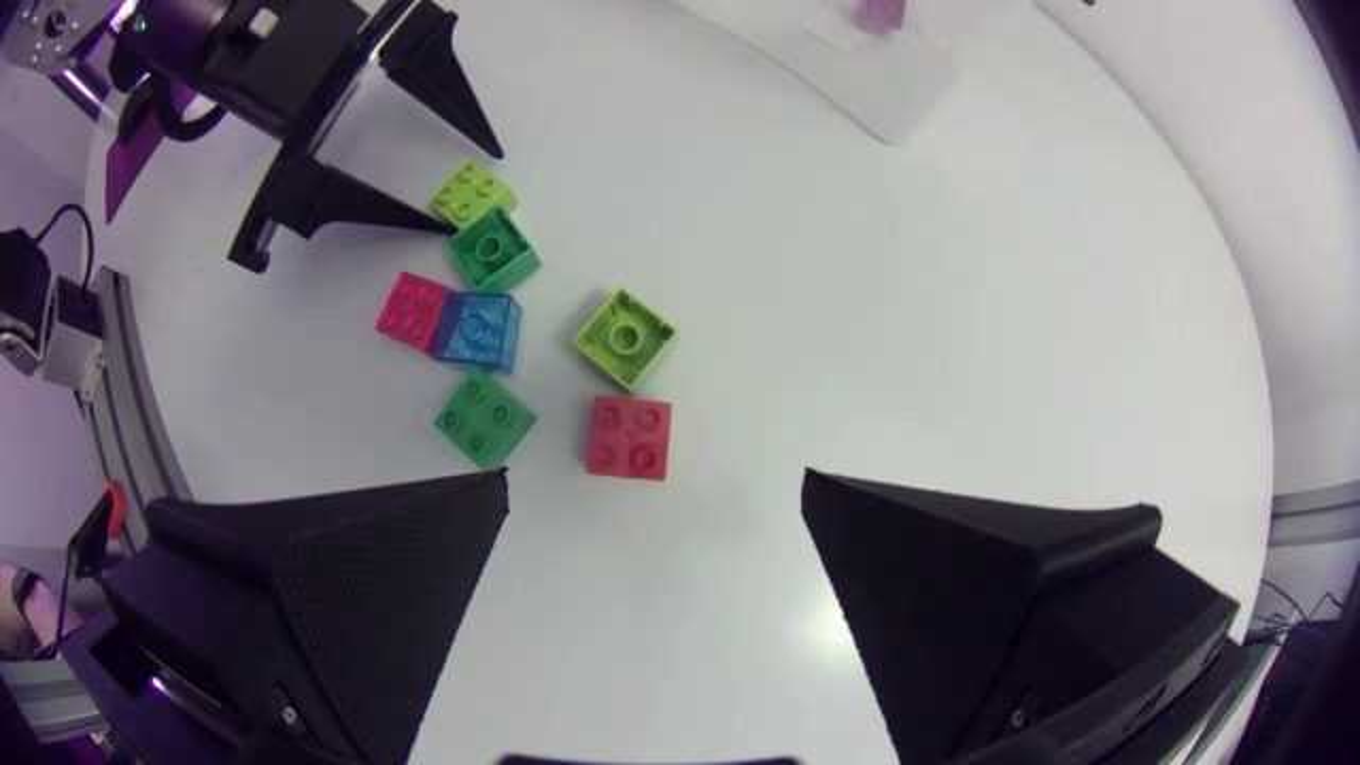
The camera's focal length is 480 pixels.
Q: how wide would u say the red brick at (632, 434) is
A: 33 mm
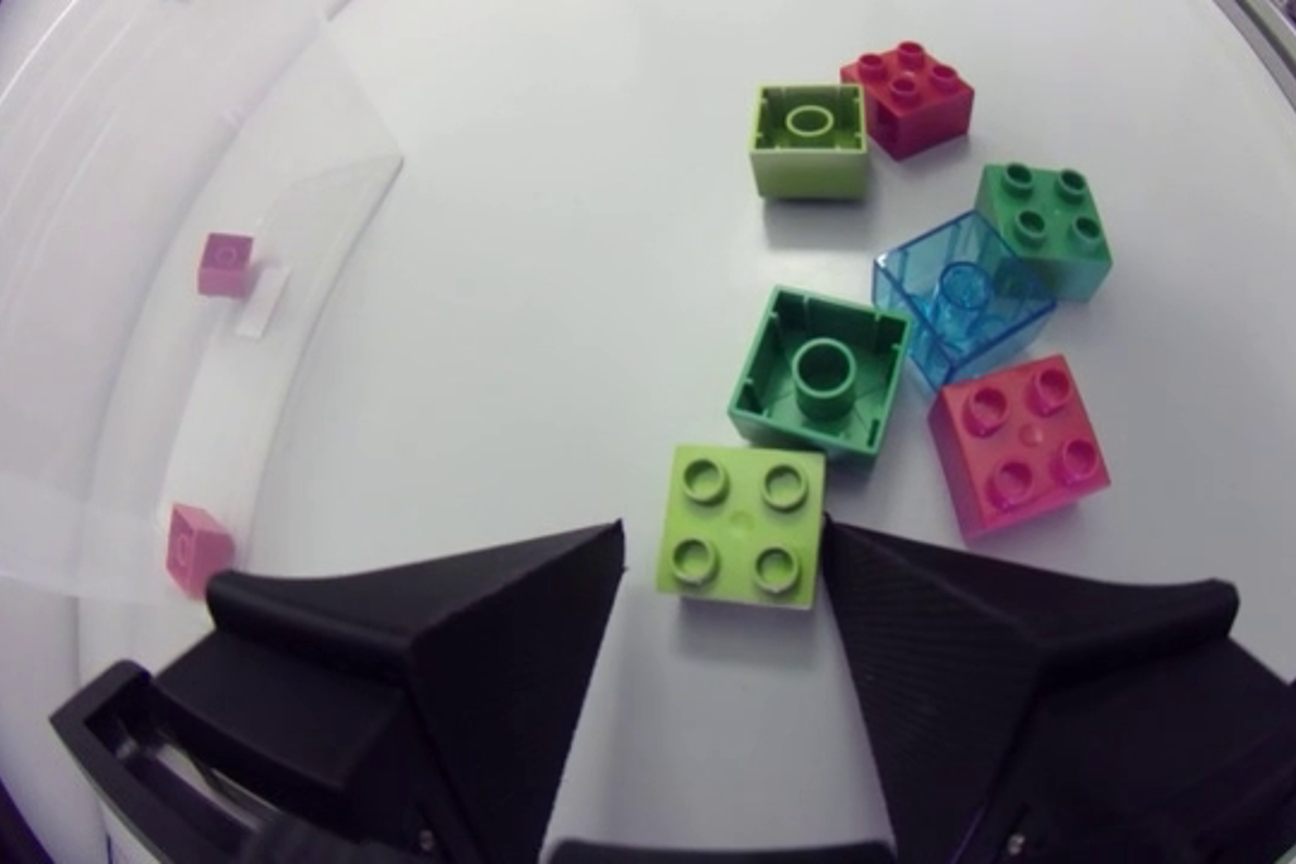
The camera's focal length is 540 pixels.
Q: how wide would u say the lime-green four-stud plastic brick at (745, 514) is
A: 30 mm
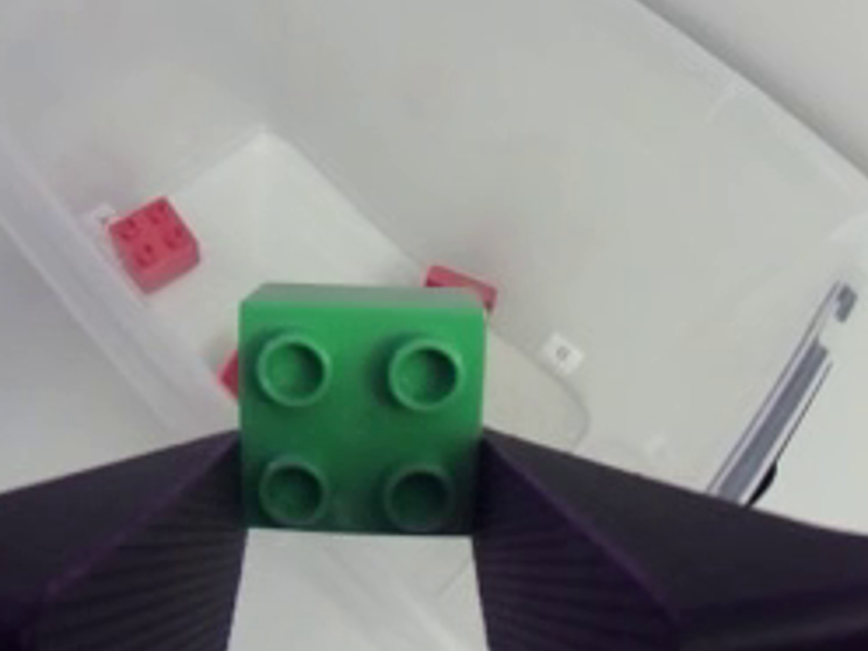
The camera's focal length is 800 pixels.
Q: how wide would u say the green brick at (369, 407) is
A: 30 mm
